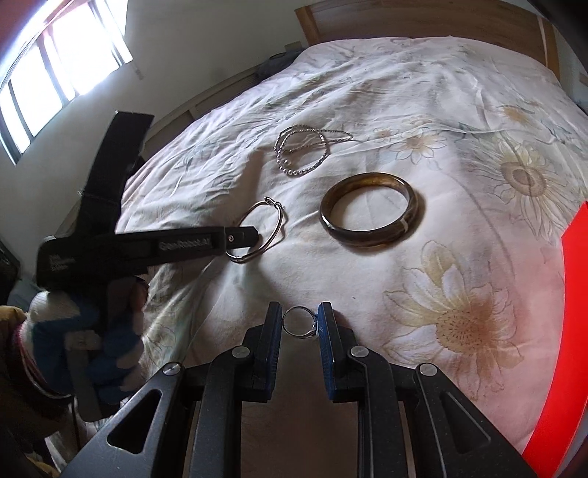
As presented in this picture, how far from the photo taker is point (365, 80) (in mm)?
315

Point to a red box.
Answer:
(567, 331)

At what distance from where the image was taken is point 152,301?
0.183 m

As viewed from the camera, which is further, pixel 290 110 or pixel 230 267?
pixel 290 110

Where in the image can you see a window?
(55, 55)

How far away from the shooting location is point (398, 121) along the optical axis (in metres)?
0.221

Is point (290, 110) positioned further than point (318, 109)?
Yes

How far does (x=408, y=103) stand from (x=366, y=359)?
341mm

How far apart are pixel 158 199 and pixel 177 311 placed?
20.4cm

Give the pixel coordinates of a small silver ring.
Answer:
[314, 327]

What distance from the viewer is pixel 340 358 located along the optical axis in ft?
0.248

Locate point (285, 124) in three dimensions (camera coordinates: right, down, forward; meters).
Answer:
(-0.018, -0.161, 0.257)

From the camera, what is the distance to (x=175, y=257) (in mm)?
110

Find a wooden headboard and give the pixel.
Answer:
(404, 18)

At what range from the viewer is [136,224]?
27.3cm

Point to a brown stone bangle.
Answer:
(363,234)

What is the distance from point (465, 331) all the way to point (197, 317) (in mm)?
179

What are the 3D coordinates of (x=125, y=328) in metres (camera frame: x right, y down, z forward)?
(-0.101, 0.045, 0.097)

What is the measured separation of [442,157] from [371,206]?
3.16 inches

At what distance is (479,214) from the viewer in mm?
114

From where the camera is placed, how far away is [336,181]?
0.629 ft

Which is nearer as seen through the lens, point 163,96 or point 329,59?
point 329,59
